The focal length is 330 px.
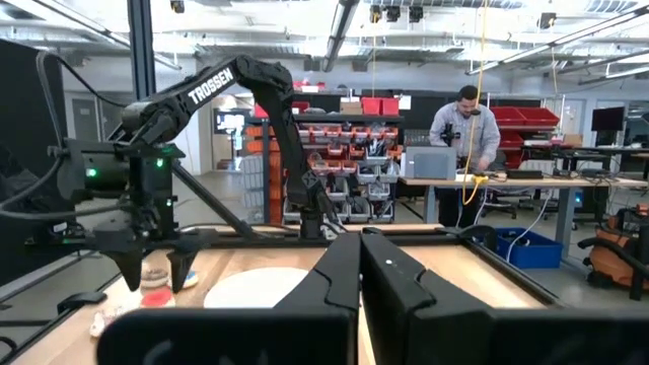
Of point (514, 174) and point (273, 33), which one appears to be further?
point (273, 33)

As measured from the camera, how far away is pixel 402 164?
98.13 inches

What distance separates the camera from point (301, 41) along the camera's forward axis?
16.221 feet

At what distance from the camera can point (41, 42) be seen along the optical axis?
4662 mm

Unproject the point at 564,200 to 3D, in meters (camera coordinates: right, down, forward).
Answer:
(2.179, 0.151, 2.945)

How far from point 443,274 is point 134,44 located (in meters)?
0.844

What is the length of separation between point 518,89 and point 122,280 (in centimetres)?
602.0

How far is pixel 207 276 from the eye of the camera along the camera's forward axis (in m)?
0.629

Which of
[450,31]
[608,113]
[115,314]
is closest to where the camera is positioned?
[115,314]

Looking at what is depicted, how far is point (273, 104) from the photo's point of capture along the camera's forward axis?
0.660m

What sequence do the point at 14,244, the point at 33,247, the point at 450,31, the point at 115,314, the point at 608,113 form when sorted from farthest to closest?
the point at 450,31, the point at 608,113, the point at 14,244, the point at 33,247, the point at 115,314

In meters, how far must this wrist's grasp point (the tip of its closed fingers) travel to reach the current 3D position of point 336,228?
0.714

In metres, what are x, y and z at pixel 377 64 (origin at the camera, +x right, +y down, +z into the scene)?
(0.828, -1.878, 5.126)

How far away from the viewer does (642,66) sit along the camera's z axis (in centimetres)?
494.8

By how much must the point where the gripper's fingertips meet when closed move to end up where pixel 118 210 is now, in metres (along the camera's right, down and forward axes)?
(-0.286, 0.017, 0.322)

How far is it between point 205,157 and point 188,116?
4737mm

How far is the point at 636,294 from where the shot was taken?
85.67 inches

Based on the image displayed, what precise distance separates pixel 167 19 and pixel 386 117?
3561mm

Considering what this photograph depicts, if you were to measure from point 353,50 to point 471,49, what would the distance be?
1788 millimetres

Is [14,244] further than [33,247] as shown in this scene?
Yes

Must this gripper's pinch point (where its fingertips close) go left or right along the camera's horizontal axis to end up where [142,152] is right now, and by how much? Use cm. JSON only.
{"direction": "left", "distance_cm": 25.6}

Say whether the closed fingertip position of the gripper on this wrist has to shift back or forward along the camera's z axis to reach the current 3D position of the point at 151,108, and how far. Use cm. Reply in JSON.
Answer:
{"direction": "forward", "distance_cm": 33.9}

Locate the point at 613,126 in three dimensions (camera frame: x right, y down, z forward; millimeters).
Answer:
(3171, -633, 3555)

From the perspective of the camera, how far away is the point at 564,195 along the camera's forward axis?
115.78 inches

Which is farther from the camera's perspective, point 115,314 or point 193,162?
point 193,162

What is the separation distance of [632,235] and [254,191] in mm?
2793

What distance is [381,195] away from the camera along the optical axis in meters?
2.549
